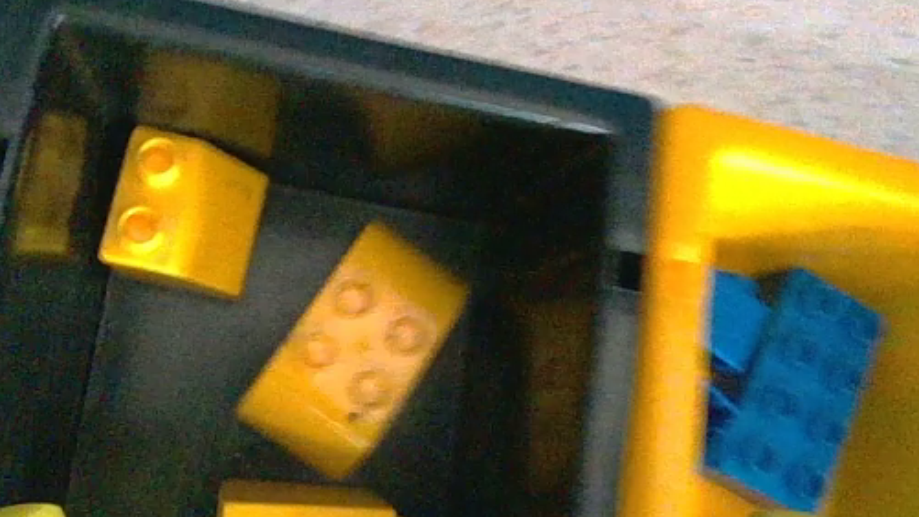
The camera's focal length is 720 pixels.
Prompt: If I nudge the small blue lego at pixel (x=778, y=420) closer to the yellow lego at pixel (x=338, y=384), which way does it travel in the photo, right or left?
Response: left

Prompt: After mirroring the image left-to-right, would the small blue lego at pixel (x=778, y=420) sit to the left or right of the yellow lego at pixel (x=338, y=384)?
Response: left

